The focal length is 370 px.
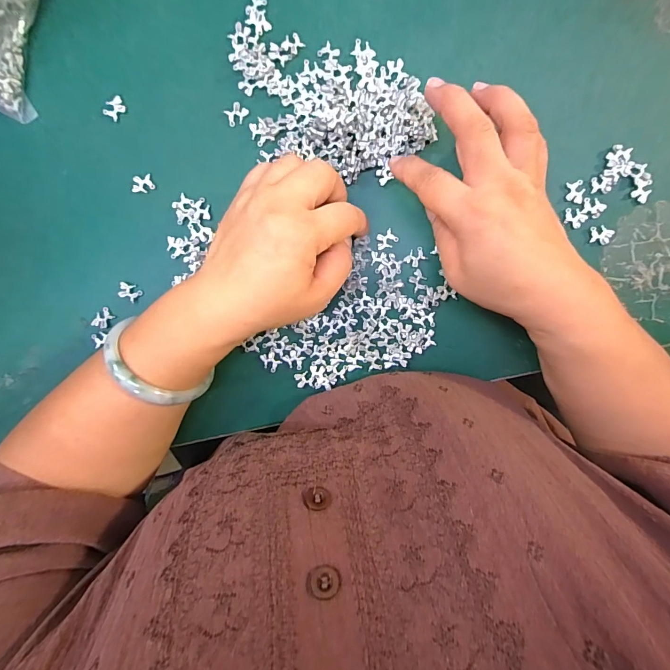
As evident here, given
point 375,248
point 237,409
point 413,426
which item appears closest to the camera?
point 413,426

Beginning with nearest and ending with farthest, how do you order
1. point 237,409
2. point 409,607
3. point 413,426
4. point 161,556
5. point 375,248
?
point 409,607, point 161,556, point 413,426, point 375,248, point 237,409

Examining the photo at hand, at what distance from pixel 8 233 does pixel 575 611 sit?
411 millimetres

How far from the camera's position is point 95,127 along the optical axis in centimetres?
26.8

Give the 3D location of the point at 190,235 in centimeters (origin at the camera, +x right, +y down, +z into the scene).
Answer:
(-10.6, -7.4, 27.5)

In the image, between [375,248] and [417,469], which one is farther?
[375,248]

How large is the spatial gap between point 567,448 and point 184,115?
1.158ft

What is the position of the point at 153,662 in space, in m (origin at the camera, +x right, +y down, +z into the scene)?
(-0.070, 0.127, 0.155)

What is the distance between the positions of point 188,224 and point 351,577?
0.802 ft

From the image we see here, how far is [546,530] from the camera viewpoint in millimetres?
166

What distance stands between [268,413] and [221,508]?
0.098 meters

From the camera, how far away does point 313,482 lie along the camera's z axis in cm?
20.5

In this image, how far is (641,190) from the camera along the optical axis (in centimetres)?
24.7

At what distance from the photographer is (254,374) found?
0.290m

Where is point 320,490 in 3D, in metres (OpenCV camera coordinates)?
(-0.007, 0.081, 0.200)

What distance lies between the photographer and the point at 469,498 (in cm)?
18.2

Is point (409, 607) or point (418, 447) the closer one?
point (409, 607)

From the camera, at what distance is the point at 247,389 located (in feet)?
0.962

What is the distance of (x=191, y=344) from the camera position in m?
0.219

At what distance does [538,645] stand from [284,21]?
1.207 feet

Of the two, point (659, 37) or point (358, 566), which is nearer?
point (358, 566)

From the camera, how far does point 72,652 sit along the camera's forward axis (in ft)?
0.560

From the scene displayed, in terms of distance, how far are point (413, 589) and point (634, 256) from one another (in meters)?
0.265
